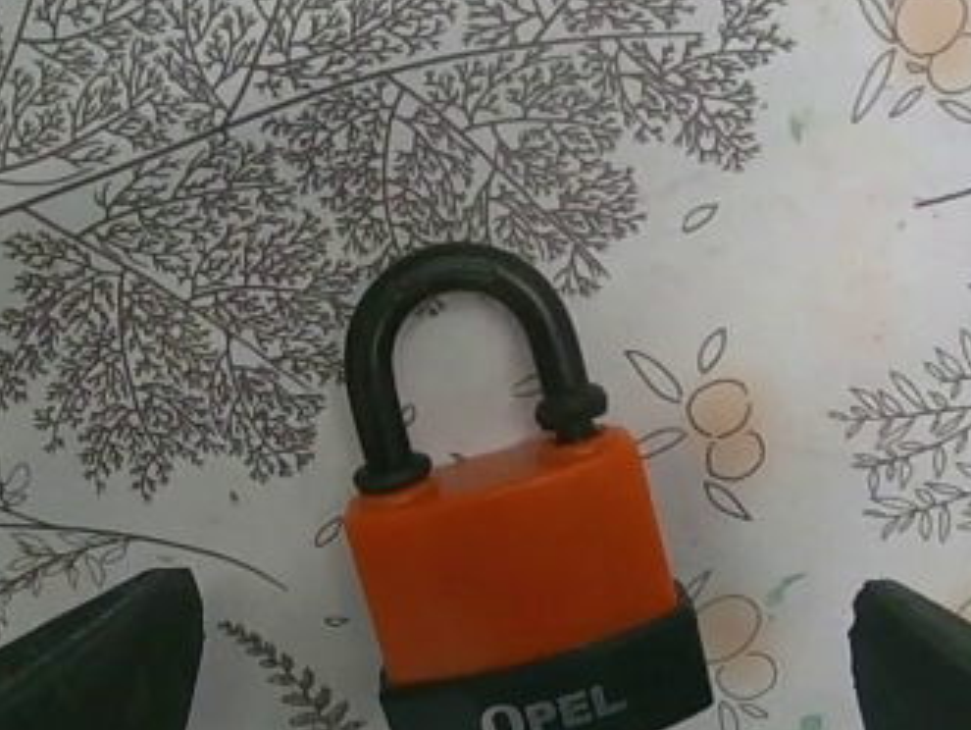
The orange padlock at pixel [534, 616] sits 0.8 cm from the gripper's fingertips.
